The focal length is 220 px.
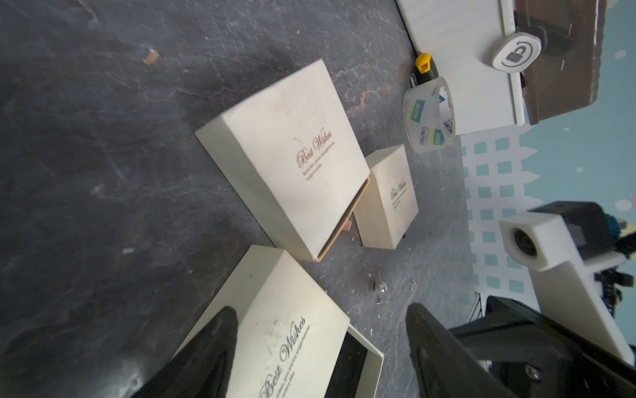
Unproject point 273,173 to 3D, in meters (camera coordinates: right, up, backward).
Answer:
(-0.025, 0.010, -0.119)

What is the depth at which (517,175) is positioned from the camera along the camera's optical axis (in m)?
0.589

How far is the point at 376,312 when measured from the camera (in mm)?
248

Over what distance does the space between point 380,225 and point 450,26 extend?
1.088 feet

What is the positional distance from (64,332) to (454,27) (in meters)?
0.491

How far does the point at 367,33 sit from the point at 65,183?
1.022ft

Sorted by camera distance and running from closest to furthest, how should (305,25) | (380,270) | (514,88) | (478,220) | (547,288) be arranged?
(547,288) → (305,25) → (380,270) → (514,88) → (478,220)

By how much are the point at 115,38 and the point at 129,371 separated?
0.466ft

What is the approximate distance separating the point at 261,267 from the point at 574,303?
0.668 ft

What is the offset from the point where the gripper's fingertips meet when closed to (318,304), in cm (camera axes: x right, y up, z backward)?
(-0.1, -1.4, -4.3)

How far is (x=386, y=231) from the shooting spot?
0.212 m

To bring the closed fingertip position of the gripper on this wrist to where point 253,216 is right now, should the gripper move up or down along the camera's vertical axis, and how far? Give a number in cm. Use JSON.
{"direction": "up", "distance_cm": 3.6}

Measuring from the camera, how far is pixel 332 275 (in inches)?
7.86

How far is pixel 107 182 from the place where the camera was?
98 mm

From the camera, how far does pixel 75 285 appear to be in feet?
0.292

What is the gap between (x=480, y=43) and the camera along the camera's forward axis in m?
0.344

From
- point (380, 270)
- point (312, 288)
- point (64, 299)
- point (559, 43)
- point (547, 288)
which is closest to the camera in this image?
point (64, 299)

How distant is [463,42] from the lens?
351 mm

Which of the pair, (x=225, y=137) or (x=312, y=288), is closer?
(x=225, y=137)

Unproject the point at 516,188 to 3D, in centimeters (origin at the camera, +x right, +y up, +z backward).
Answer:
(52.2, 1.1, -59.0)

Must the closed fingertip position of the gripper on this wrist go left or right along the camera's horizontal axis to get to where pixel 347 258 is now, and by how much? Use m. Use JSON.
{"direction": "right", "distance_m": 0.026}

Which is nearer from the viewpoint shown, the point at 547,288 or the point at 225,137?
the point at 225,137

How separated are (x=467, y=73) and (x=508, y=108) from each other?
0.350 ft

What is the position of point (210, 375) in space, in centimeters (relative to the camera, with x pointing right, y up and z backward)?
(-3.9, -6.0, -7.9)

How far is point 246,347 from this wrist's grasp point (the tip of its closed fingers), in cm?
3.9

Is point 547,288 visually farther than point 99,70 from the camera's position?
Yes

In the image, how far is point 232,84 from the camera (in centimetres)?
14.5
